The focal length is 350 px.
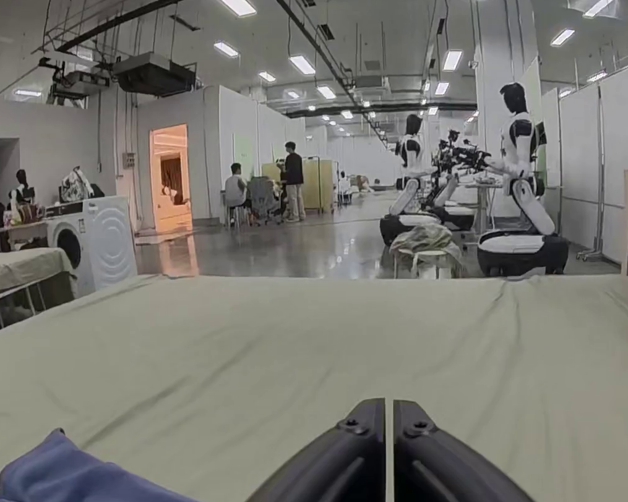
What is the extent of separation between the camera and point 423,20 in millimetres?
7018

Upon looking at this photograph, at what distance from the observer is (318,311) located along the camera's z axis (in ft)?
2.964

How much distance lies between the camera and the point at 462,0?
560.4 cm

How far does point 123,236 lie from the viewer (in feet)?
9.603

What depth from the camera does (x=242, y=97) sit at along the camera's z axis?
8090 mm

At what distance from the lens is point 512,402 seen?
426 millimetres

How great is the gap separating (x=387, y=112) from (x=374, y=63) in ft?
5.408

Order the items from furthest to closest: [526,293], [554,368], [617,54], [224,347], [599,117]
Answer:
[617,54] > [599,117] > [526,293] > [224,347] > [554,368]

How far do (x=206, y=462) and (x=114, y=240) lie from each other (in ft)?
9.644

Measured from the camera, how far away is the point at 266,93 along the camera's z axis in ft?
29.037

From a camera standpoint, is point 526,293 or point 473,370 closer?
point 473,370

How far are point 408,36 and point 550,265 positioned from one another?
311.65 inches

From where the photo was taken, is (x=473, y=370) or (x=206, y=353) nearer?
(x=473, y=370)

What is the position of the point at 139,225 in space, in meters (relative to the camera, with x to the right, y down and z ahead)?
(-4.252, -0.601, 7.985)

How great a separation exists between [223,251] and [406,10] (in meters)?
6.782

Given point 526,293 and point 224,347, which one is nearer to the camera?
point 224,347

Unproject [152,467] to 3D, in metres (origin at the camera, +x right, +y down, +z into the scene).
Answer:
(-0.219, 0.268, 0.370)

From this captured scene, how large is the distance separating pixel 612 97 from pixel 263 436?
3601mm

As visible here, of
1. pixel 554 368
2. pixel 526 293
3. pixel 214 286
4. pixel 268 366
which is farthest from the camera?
pixel 214 286

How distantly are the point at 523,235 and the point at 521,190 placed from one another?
358 mm

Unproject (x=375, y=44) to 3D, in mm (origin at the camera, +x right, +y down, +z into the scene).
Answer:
(1422, -5521, 8261)

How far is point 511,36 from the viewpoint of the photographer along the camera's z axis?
4871 millimetres

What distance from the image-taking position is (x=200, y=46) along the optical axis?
8266mm
